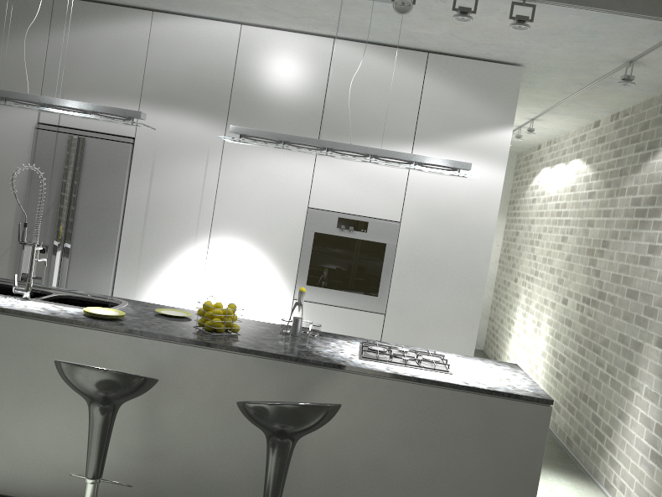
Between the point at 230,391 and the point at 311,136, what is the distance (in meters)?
2.42

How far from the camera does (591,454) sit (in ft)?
19.3

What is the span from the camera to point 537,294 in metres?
8.46

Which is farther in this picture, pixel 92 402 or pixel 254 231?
pixel 254 231

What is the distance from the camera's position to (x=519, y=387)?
12.5ft

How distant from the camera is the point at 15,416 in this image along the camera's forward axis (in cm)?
378

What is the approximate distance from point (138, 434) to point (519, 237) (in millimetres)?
7183

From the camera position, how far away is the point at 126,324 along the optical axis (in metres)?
3.82

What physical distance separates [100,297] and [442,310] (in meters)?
2.46

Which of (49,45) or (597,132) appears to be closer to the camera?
(49,45)

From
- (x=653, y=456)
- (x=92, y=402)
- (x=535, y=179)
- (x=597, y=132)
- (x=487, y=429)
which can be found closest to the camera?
(x=92, y=402)

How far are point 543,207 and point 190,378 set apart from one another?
6186mm

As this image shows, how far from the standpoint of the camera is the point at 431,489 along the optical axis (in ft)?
12.1

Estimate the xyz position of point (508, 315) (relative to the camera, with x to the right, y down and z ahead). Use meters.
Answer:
(2.35, 0.89, 9.86)

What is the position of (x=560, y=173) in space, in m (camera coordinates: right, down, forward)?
(2.57, -0.85, 8.35)

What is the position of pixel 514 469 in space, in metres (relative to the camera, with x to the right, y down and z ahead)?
(0.91, 1.10, 3.67)

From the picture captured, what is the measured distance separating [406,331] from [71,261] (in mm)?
2588

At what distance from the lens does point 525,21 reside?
13.0 ft

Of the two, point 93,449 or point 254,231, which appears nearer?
point 93,449

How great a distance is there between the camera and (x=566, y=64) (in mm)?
5240

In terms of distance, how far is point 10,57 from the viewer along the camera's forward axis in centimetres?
563

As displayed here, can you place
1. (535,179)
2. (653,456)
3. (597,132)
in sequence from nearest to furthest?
(653,456) < (597,132) < (535,179)

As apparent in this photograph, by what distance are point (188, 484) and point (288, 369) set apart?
0.79m
